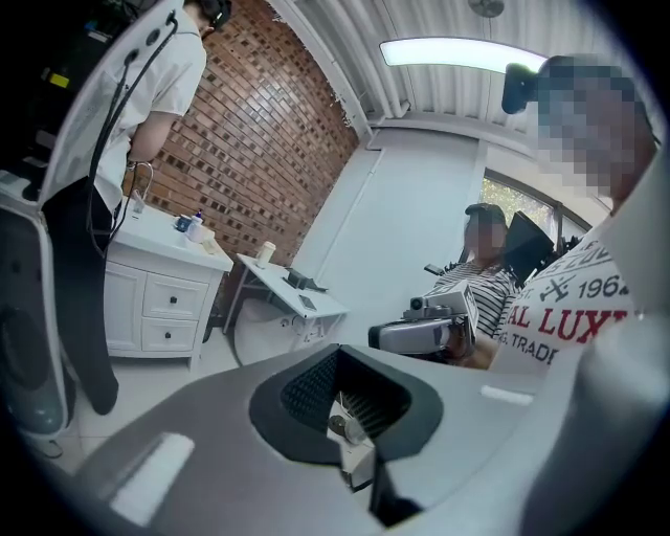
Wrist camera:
> So how far away from us is pixel 409,150 in this picture? In feet, please.
4.9
> How far off is pixel 235,255 from pixel 464,163? In feet, please.
7.8
> Please tell me the depth of pixel 235,255 as seen from the camera. In feet, please.
4.0
> Estimate the camera's range to pixel 464,163. In feet, please.
3.8
> Pixel 397,316 or pixel 381,161: which one is farther away from the camera?
pixel 381,161
> What distance is pixel 251,198 from the camera at? In feet, please.
3.8
> Depth estimate for pixel 384,238, please. In feet, please.
4.5
